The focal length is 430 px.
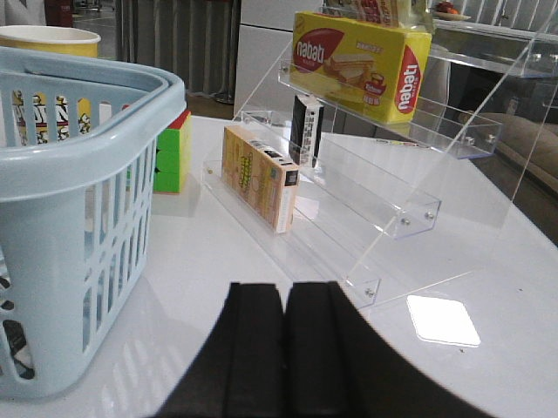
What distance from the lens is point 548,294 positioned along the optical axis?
462mm

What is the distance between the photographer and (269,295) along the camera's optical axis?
105mm

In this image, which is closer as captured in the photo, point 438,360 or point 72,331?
point 72,331

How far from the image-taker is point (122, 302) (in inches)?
13.79

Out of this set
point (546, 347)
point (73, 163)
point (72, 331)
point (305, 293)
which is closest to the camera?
point (305, 293)

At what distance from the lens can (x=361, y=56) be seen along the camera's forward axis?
0.46 metres

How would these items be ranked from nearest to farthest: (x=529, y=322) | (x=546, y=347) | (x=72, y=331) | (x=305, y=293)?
(x=305, y=293) < (x=72, y=331) < (x=546, y=347) < (x=529, y=322)

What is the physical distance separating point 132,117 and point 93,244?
7.9 centimetres

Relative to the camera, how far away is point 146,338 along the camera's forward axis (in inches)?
13.51

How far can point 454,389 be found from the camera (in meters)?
0.33

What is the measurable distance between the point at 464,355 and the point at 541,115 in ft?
0.78

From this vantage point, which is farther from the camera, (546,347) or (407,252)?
(407,252)

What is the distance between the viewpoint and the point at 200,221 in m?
0.52

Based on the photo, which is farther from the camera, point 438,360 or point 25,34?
point 25,34

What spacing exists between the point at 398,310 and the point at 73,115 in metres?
0.34

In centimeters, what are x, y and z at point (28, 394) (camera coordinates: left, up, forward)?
(15.7, -12.4, 27.5)

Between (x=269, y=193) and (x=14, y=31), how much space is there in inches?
14.65

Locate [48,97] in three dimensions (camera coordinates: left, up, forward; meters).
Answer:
(0.195, 0.087, 0.371)

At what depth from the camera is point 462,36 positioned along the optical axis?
1.464ft

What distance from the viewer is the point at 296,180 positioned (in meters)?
0.48

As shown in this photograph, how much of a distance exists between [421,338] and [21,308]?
1.010 ft

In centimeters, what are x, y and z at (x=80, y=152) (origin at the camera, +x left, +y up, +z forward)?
(8.7, 2.1, 19.3)

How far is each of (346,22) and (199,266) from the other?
0.31 meters
